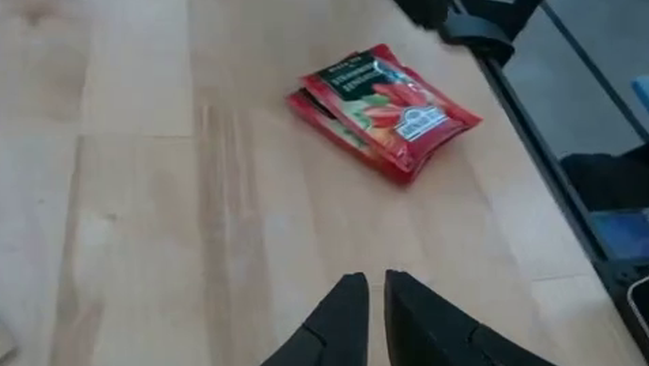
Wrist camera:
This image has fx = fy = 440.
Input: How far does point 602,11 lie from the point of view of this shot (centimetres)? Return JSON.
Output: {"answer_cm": 235.6}
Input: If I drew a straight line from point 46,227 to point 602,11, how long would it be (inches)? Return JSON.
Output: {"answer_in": 112.7}
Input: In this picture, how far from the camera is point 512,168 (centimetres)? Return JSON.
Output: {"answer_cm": 24.3}
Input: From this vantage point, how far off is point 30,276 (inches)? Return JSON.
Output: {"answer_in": 5.8}
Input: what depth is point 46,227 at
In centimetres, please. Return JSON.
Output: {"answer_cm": 15.8}
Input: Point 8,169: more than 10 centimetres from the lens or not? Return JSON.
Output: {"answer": true}
